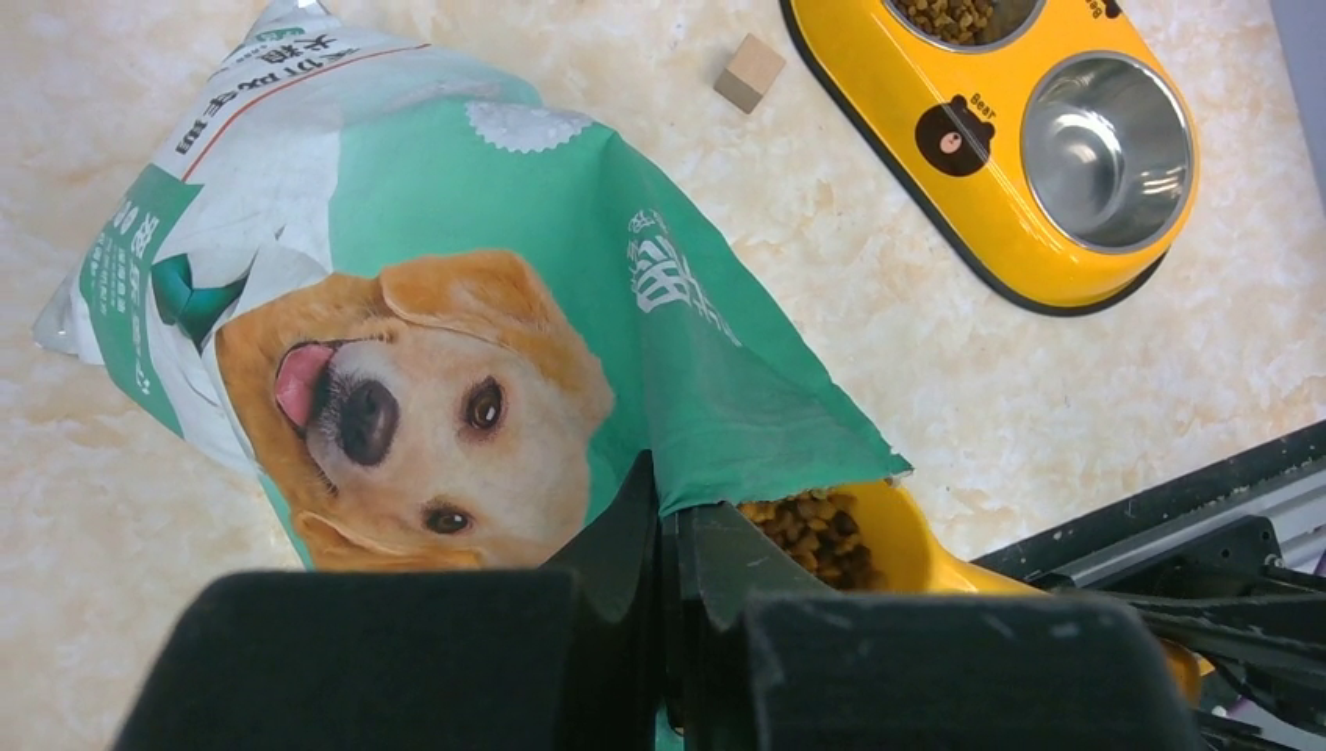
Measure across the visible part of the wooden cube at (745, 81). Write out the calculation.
Real size ≈ 3.9 cm
Edge pixels: (732, 101), (768, 47)
Apparent size = √((768 - 732)² + (101 - 47)²) = 65 px
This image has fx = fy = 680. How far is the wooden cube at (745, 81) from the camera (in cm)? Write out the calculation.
Distance = focal length × real size / apparent size = 680 × 3.9 / 65 = 40.8 cm
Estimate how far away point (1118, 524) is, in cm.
50.9
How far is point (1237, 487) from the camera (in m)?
0.54
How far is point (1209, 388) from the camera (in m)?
0.53
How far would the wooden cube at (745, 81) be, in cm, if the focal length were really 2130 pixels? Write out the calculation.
Distance = focal length × real size / apparent size = 2130 × 3.9 / 65 = 127.8 cm
